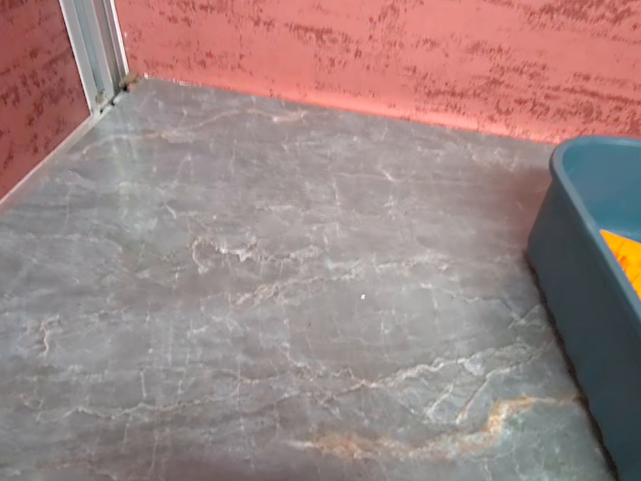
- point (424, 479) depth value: 0.181 m
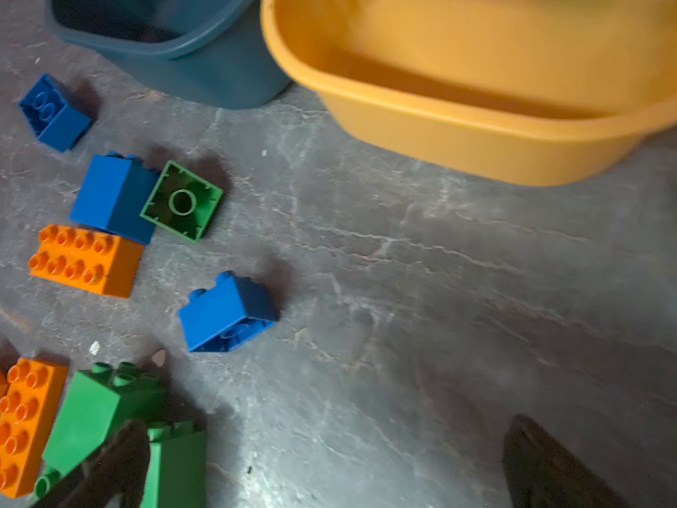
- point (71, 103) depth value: 0.252 m
